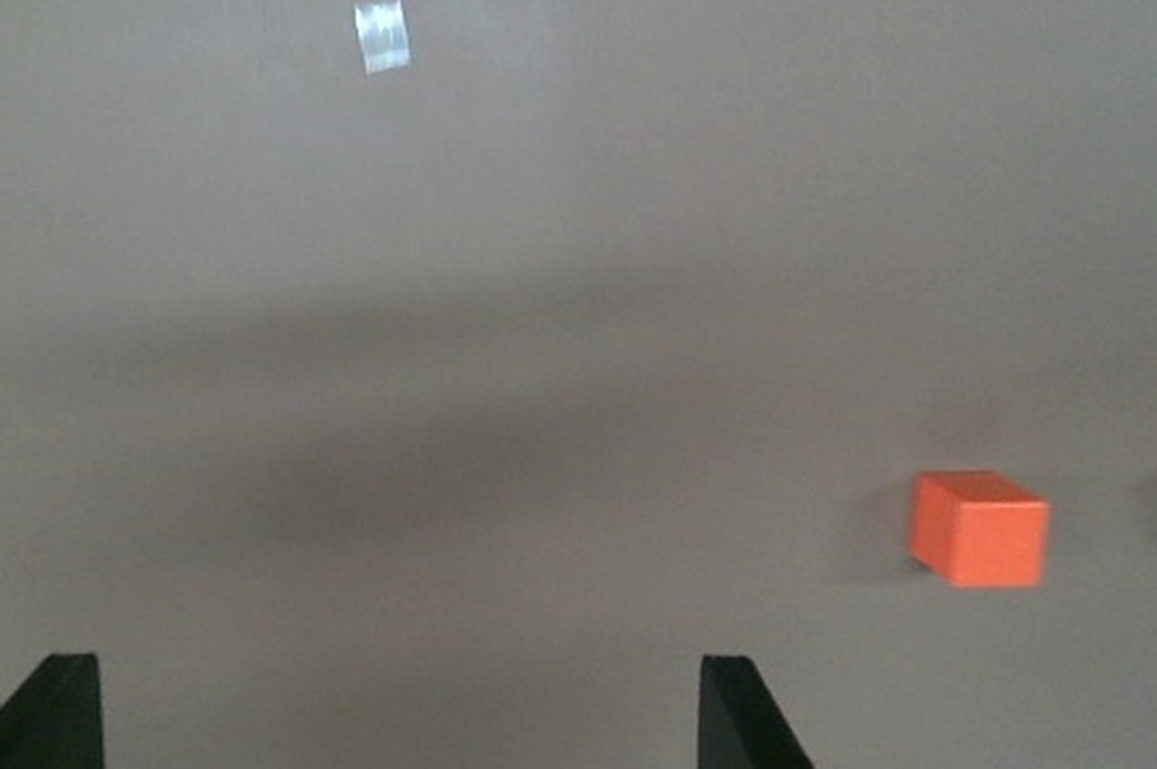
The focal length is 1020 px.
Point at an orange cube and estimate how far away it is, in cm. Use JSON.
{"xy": [977, 532], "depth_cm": 54.3}
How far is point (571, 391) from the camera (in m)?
0.558
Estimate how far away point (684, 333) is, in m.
0.558
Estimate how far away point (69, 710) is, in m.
0.138
